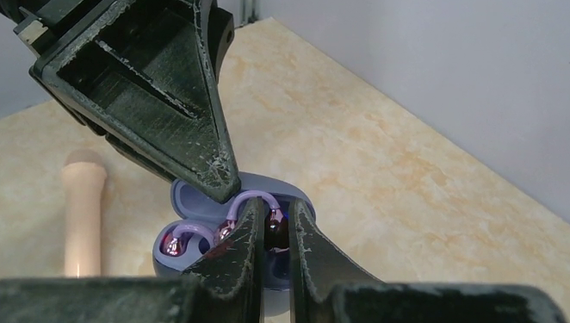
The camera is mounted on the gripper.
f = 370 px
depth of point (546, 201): 0.52 m.
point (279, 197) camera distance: 0.15 m.
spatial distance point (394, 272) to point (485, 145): 0.26 m.
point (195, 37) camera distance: 0.16 m.
